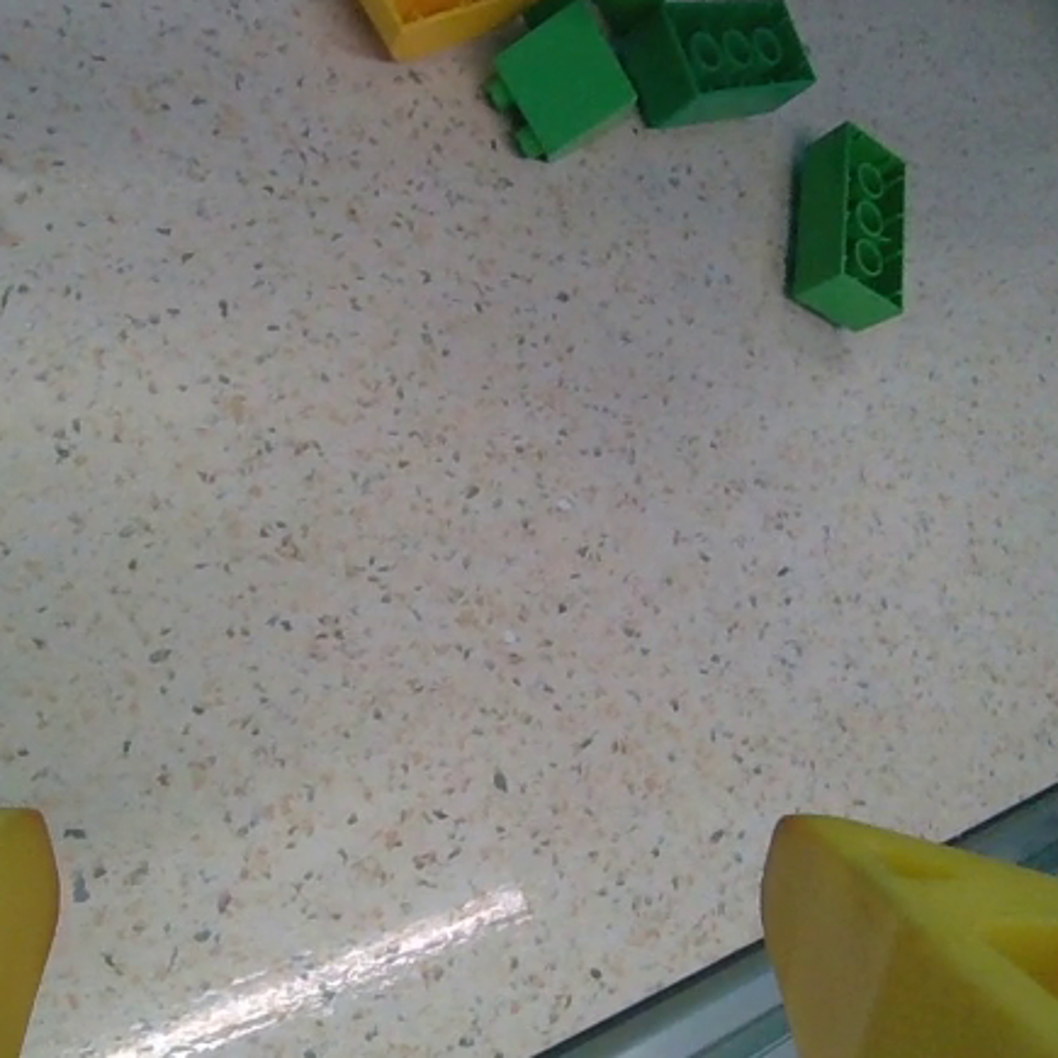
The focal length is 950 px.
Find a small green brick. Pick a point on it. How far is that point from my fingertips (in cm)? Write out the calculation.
Where the fingertips would meet: at (406, 864), depth ≈ 9.3 cm
Small green brick: at (850, 215), depth ≈ 31.9 cm
Forward = object depth - fingertip depth = 31.9 - 9.3 = 22.6 cm
Right of the fingertips ≈ 15.4 cm
Down from the fingertips ≈ -13.7 cm
Total distance = √(forward² + right² + down²) = √(22.6² + 15.4² + (-13.7)²) = 30.6 cm
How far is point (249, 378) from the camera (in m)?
0.22
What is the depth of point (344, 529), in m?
0.23
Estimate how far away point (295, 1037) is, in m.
0.20
